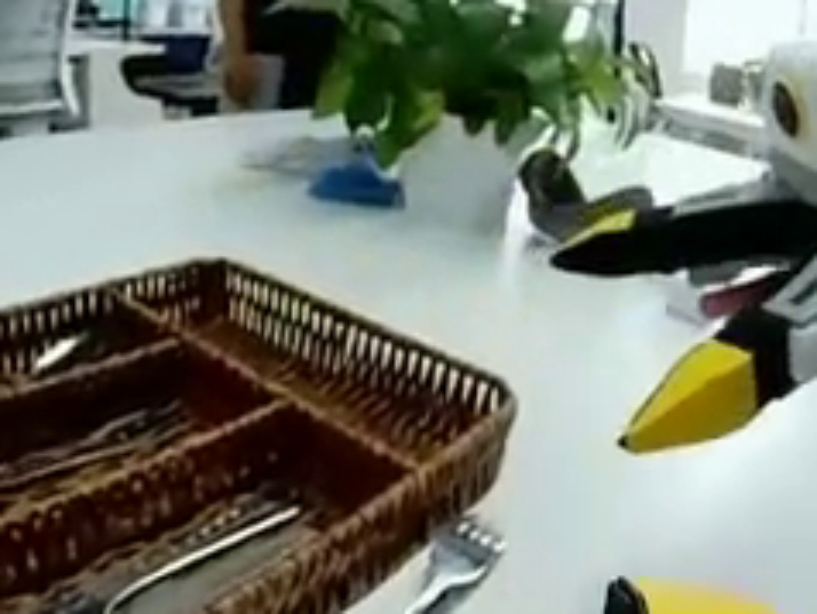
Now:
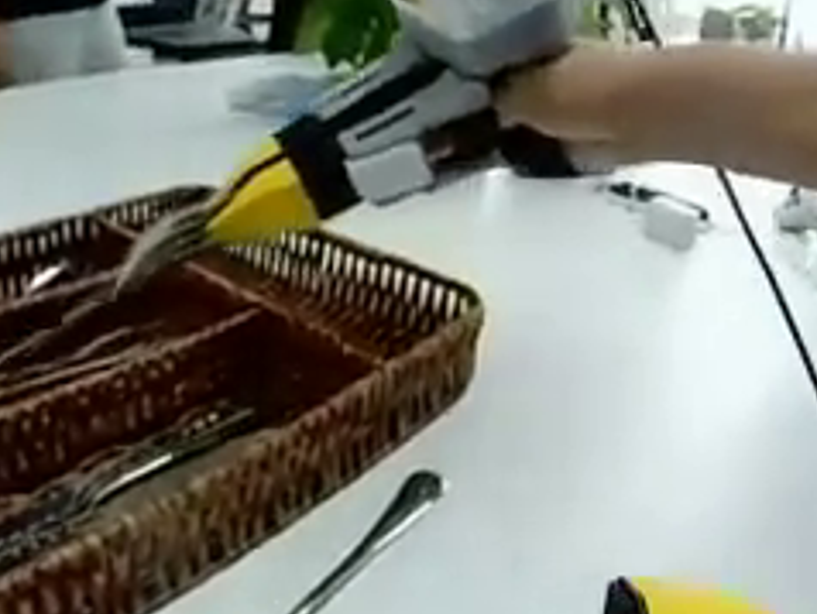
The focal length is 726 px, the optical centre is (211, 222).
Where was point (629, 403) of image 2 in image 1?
[658, 494]
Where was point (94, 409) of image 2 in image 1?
[108, 508]
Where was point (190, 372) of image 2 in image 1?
[210, 467]
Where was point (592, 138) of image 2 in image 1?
moved
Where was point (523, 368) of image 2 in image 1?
[550, 458]
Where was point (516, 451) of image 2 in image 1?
[545, 549]
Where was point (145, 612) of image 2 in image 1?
out of view
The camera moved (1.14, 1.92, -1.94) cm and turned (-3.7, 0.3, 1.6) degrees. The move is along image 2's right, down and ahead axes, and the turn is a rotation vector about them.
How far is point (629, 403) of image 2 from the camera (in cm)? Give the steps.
In image 1: (658, 494)
Lens distortion: too large to triangulate
Depth ≈ 36.3 cm
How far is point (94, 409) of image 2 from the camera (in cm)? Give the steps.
In image 1: (108, 508)
Lens distortion: too large to triangulate
Depth ≈ 31.4 cm
